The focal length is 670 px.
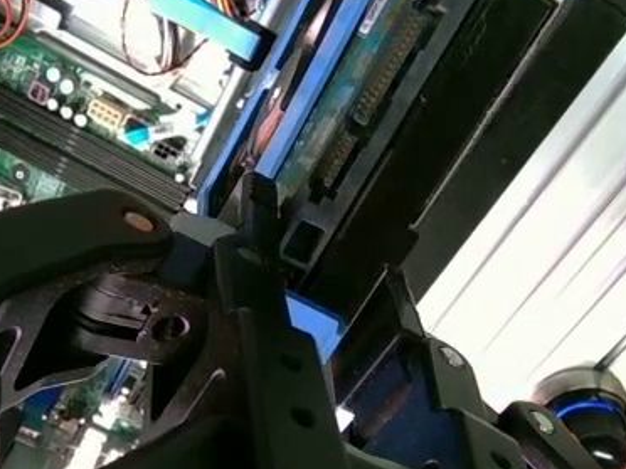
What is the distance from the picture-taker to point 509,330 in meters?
0.462

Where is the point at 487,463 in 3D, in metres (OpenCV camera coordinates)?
(0.025, 0.032, 0.093)

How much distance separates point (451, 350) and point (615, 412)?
37.8 cm

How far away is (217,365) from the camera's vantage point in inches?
3.75

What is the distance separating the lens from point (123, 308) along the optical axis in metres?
0.105

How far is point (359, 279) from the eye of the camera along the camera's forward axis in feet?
0.451

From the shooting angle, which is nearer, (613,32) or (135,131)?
(613,32)

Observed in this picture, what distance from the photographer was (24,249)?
89 millimetres

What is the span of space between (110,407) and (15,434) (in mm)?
70

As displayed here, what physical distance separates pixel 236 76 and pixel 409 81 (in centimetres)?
13.8

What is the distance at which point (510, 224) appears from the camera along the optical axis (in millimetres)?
433

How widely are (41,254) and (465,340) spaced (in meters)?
0.409

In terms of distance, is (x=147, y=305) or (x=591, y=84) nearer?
(x=147, y=305)

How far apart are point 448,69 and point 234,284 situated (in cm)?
5.8

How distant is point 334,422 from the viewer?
84 mm

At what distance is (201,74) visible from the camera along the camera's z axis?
0.392m

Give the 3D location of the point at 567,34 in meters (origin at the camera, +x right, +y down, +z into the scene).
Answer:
(0.080, -0.063, 0.222)

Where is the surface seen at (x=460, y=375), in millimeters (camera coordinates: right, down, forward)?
(27, 26, 121)

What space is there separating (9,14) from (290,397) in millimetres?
352

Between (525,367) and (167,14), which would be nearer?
(167,14)

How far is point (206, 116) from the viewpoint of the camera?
0.344m

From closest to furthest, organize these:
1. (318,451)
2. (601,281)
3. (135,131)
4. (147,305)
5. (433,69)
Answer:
(318,451) → (147,305) → (433,69) → (135,131) → (601,281)

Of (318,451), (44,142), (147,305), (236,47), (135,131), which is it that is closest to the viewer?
(318,451)
